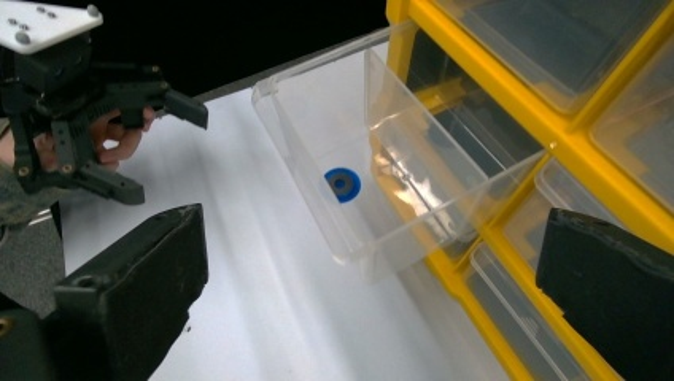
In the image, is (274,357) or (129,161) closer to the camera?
(274,357)

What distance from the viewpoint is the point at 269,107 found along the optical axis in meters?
0.19

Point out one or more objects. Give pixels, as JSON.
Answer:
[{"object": "small blue ring", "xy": [342, 184]}]

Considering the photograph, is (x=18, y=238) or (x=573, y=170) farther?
(x=18, y=238)

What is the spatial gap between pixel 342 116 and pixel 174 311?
0.20 meters

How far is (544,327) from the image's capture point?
21.2cm

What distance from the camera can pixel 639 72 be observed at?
4.91 inches

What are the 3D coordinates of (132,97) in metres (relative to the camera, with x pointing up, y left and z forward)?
(0.079, 0.174, 0.294)

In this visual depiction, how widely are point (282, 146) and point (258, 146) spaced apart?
0.853 ft

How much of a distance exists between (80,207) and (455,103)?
1.345 ft

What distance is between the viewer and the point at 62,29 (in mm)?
231

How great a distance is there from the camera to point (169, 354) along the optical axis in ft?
1.01

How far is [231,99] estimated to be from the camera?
1.541 feet

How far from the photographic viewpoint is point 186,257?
0.08m

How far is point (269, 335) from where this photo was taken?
31.5cm

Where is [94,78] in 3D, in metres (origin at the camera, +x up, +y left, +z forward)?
(0.090, 0.196, 0.277)

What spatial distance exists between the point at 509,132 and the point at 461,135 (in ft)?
0.14

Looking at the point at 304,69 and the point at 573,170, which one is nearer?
the point at 573,170
